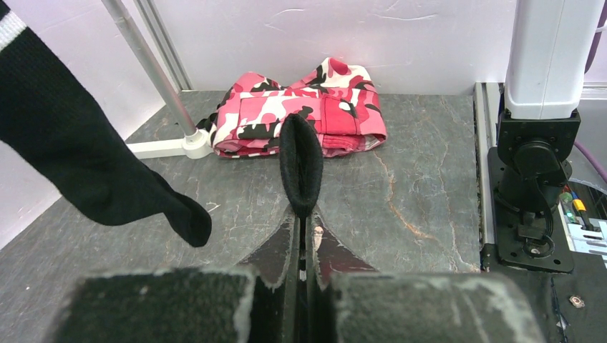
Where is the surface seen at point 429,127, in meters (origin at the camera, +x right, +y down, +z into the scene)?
(0.213, -0.079, 0.541)

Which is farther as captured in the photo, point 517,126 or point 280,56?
point 280,56

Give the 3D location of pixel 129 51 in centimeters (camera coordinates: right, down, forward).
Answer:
(-41.4, -28.2, 71.1)

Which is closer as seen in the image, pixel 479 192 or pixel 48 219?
pixel 479 192

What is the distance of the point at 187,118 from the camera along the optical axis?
0.553 meters

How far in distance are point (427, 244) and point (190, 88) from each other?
2.469 feet

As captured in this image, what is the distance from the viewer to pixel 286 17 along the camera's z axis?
0.645 m

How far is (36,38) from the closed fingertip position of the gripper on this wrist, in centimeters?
19.7

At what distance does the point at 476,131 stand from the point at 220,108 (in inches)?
17.87

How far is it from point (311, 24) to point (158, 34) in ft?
1.295

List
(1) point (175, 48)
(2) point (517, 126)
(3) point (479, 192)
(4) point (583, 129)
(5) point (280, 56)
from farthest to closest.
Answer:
1. (1) point (175, 48)
2. (5) point (280, 56)
3. (4) point (583, 129)
4. (3) point (479, 192)
5. (2) point (517, 126)

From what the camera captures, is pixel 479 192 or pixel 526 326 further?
pixel 479 192

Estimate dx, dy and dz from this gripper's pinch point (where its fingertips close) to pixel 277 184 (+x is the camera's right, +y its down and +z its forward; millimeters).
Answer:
(-48, 0, 353)

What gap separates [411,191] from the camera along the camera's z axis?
444 millimetres

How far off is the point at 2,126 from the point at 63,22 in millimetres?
548

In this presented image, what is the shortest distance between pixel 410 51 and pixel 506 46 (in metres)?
0.167

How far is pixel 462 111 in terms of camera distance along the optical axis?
560 millimetres

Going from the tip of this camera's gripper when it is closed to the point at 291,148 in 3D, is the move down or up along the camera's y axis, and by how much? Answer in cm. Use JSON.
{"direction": "up", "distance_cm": 3.0}

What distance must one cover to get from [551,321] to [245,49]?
2.372 feet

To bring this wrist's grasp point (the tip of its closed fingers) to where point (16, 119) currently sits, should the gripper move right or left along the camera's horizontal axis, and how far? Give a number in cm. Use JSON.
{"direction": "left", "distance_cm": 17.5}

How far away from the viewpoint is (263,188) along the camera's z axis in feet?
1.641

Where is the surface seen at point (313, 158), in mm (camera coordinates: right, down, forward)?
(3, -7, 151)

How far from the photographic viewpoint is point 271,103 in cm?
55.7

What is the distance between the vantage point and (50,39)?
565 mm

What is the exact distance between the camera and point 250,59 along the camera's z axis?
0.741 metres

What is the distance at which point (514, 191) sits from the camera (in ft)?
1.193

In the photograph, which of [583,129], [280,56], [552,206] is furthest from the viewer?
[280,56]
